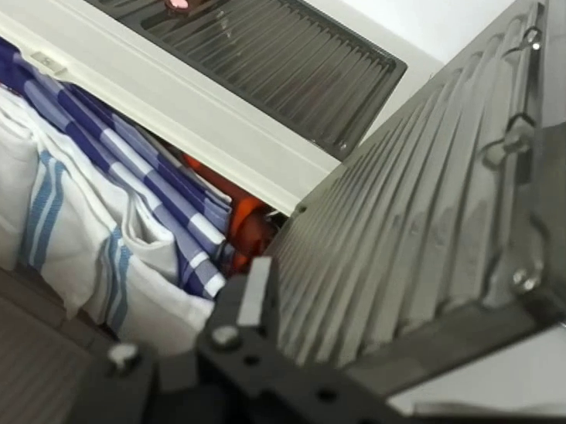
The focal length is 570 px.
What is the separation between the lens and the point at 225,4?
48.5 cm

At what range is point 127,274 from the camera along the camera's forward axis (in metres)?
0.40

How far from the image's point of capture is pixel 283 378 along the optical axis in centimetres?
9.8

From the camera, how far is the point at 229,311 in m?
0.13

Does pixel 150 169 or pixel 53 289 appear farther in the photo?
pixel 53 289

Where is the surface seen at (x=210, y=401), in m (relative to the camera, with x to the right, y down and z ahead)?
(-0.014, 0.037, 0.113)

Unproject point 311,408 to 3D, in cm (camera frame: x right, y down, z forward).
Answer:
(0.5, 3.1, 8.8)

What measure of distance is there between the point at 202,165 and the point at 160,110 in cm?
4.3

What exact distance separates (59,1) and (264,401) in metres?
0.38

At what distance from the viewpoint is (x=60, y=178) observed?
40.5 cm

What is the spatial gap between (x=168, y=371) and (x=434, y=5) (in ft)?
1.67

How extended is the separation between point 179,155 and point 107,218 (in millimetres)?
68

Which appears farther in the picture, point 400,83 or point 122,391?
point 400,83

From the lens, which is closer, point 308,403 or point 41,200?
point 308,403

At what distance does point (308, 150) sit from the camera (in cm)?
39.0

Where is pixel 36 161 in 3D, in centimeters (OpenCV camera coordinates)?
(-17.3, -3.6, 41.5)

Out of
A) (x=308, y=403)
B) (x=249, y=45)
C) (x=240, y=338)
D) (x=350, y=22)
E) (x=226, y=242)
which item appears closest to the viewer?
(x=308, y=403)

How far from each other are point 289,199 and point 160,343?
0.503ft

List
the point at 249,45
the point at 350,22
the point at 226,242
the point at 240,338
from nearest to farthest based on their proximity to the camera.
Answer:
the point at 240,338
the point at 226,242
the point at 249,45
the point at 350,22

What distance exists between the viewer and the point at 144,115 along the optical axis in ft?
1.20

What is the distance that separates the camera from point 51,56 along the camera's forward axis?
368 millimetres

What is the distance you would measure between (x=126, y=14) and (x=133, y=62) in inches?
2.36

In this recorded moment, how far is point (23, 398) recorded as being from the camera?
48.4cm
